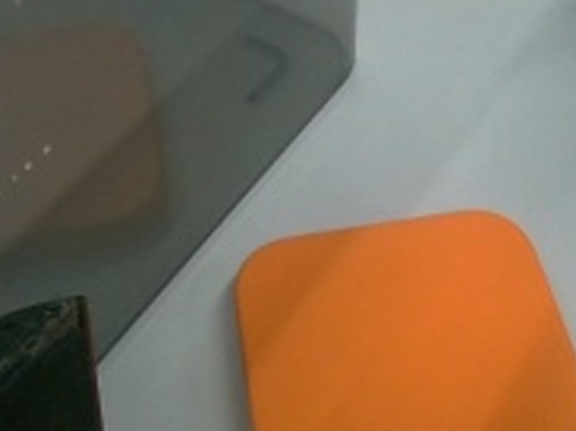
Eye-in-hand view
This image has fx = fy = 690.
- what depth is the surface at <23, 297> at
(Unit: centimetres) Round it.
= 18
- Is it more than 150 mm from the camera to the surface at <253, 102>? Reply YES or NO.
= YES
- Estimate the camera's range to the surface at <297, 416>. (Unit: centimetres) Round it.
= 14
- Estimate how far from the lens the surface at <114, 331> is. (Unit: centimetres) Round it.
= 17
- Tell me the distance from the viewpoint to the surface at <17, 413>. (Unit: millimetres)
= 71
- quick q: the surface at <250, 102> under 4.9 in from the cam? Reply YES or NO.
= NO
